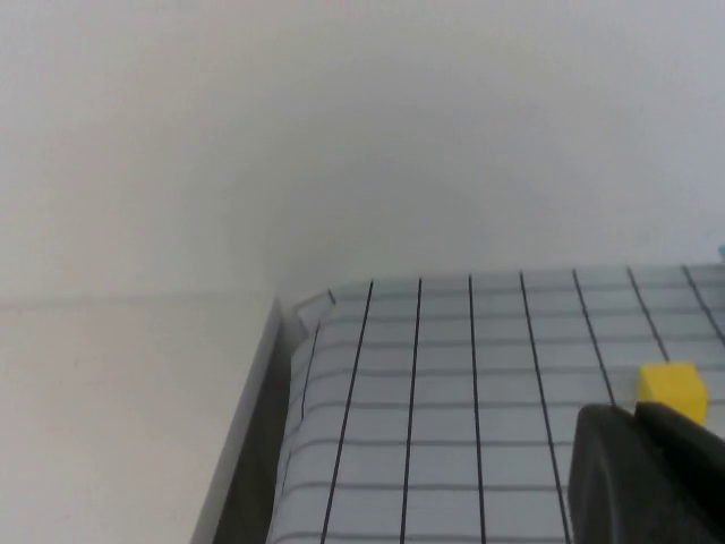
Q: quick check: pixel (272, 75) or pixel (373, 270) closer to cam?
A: pixel (272, 75)
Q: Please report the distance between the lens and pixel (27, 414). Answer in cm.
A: 60.6
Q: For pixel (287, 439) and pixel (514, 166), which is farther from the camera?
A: pixel (514, 166)
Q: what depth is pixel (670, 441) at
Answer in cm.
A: 9.8
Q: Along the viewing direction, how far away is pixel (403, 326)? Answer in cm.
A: 64.9
